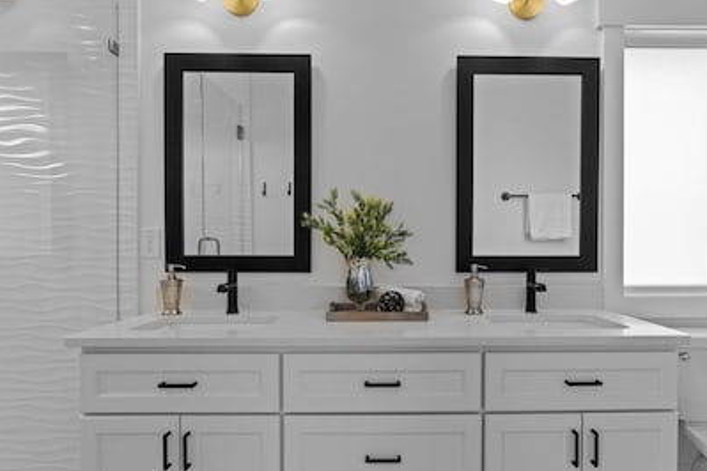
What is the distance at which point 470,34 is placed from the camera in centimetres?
238

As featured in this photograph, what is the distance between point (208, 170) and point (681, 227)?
6.06 feet

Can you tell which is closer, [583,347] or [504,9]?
[583,347]

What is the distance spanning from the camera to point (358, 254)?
2268 mm

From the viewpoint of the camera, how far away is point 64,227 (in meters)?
2.13

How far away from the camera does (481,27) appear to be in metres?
2.38

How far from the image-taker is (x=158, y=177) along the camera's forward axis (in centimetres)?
242

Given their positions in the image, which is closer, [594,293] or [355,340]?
[355,340]

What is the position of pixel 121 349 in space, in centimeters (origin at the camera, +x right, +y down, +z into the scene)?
(-65, 32, 183)

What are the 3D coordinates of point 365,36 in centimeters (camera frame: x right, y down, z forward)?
(5, -74, 240)

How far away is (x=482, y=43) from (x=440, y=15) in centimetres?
19

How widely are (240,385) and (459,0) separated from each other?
159cm

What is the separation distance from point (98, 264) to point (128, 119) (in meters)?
0.55

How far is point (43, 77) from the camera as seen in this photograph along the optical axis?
1.99 meters

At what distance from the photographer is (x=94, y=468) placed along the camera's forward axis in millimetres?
1805

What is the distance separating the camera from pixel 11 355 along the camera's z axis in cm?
185

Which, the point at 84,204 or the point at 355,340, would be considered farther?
the point at 84,204

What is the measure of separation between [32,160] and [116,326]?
1.79 feet

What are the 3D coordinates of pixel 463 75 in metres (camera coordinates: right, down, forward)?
(0.41, -0.59, 2.35)

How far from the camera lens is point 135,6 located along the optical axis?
2.42 meters

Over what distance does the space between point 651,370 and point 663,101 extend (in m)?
1.18
